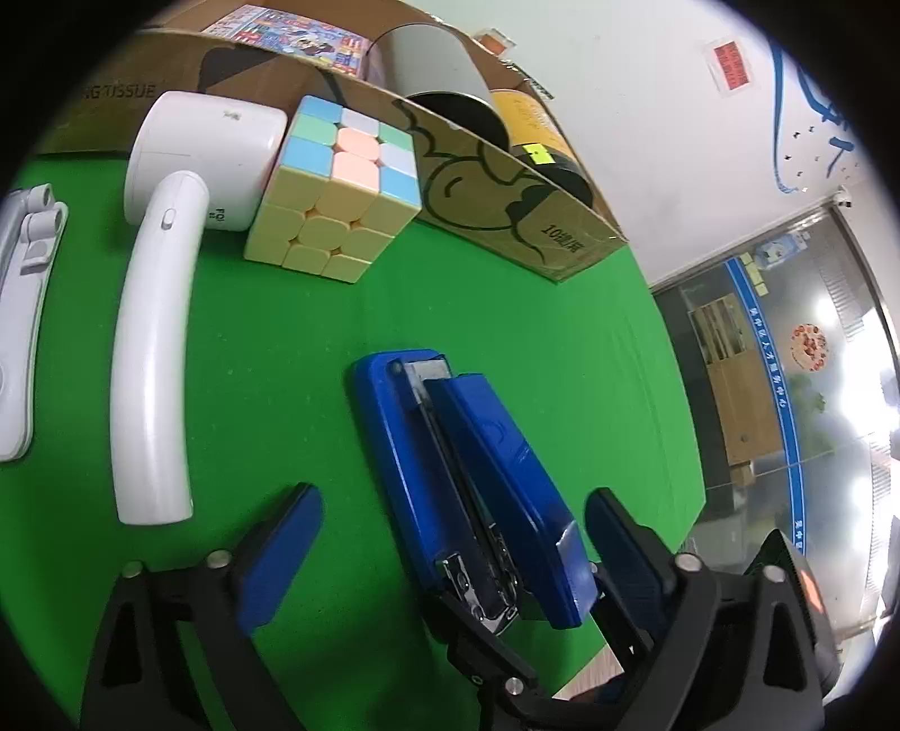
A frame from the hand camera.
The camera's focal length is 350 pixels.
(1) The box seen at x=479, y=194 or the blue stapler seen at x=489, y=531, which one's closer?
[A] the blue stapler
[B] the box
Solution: A
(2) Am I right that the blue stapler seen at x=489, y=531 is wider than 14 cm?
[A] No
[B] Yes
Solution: A
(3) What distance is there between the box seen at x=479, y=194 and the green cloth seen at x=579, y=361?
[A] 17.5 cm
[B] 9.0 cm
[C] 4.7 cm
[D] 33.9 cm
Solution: A
